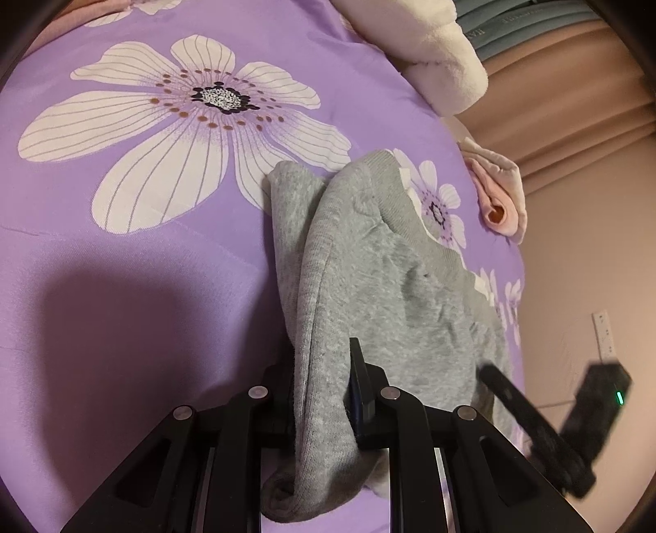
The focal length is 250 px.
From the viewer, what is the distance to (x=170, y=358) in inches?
3.13

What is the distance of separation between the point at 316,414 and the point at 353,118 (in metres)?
0.31

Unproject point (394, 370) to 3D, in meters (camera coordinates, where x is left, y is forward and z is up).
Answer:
(-0.040, 0.140, -0.053)

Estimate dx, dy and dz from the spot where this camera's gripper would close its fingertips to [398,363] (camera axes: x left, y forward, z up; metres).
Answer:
(-0.043, 0.013, -0.015)

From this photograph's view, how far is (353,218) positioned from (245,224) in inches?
2.51

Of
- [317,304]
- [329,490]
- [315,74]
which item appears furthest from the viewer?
[315,74]

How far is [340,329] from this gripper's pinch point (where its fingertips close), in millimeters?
37

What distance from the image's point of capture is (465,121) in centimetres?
95.5

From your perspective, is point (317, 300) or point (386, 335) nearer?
point (317, 300)

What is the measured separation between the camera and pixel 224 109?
0.14 m

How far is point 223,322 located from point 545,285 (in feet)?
4.76

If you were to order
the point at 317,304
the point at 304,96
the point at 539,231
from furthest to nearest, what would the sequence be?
1. the point at 539,231
2. the point at 304,96
3. the point at 317,304

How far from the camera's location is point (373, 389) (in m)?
0.08

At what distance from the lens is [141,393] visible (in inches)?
2.62

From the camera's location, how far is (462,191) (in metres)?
0.46

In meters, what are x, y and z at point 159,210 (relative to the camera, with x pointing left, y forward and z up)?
(0.075, 0.092, 0.032)

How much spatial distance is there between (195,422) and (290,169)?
0.14 metres

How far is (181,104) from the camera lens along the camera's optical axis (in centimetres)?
11.2

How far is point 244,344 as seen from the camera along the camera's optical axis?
0.10 m

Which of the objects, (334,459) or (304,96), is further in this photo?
(304,96)

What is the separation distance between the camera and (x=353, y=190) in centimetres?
14.6

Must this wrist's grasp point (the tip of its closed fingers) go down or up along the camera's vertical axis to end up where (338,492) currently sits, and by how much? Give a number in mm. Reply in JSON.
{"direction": "down", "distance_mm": 37}

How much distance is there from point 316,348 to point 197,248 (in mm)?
68

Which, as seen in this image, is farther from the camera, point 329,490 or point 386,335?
point 386,335

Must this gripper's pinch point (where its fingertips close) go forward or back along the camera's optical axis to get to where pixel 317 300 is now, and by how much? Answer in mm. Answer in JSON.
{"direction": "back", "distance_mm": 34}

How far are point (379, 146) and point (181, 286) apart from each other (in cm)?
28.8

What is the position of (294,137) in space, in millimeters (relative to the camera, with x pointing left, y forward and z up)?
(26, 177, 115)
